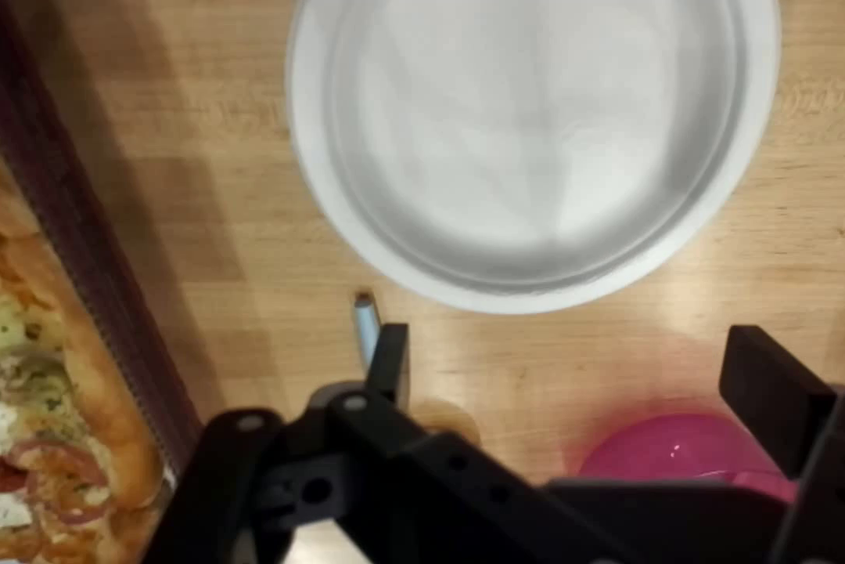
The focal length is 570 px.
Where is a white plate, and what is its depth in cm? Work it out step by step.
Position in the image: (532, 141)
Edges: (298, 157), (752, 157)
Size in pixels = 752 - 298 = 454 px
True size ≈ 15.2 cm
Depth = focal length · true size / size in pixels = 570 · 15.2 / 454 = 19.1 cm
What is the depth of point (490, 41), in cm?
18.8
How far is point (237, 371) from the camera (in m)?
0.259
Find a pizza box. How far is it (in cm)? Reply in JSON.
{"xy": [79, 204], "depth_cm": 19.2}
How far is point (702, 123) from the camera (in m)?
0.195
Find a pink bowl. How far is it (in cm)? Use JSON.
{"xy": [665, 450], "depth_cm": 26.7}
